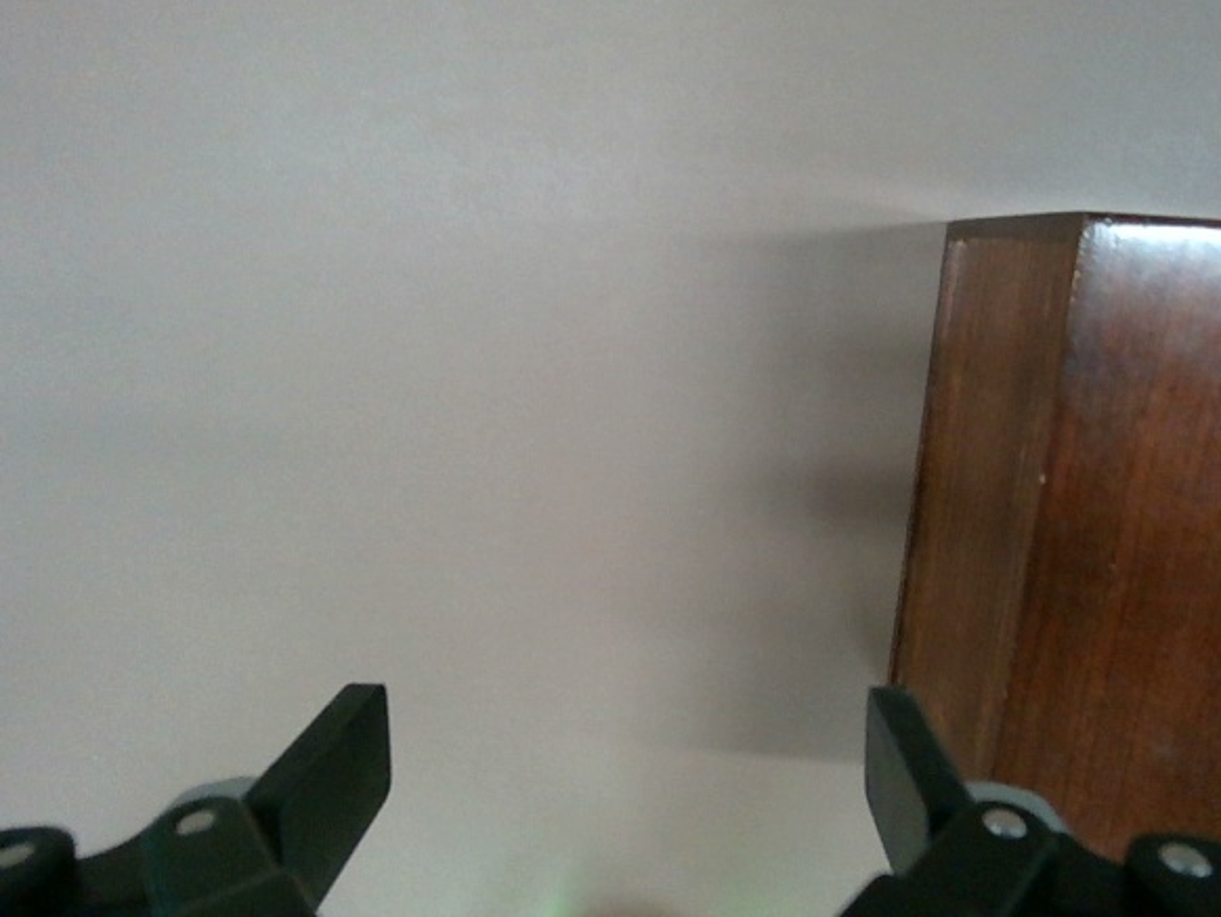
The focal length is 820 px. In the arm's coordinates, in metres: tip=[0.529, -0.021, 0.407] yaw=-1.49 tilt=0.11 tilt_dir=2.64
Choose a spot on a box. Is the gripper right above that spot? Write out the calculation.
Box: at (1115, 542)
Where the gripper would land: (699, 405)
Error right in the picture ≈ 0.191 m
Error up in the picture ≈ -0.030 m
Picture right, in the arm's axes = (cos(yaw), sin(yaw)) = (cos(-1.49), sin(-1.49)) = (0.081, -0.997)
Picture up, in the arm's axes = (-sin(yaw), cos(yaw)) = (0.997, 0.081)
Move = error right · picture right + error up · picture up = 0.191 · (0.081, -0.997) + (-0.030) · (0.997, 0.081) = (-0.014, -0.193) m
Target = tip + move = (0.529, -0.021) + (-0.014, -0.193) = (0.515, -0.214) m
Length of the move = √((-0.014)² + (-0.193)²) = 0.194 m
Lined up (within 0.02 m)? 0.194 ≥ 0.02, so no
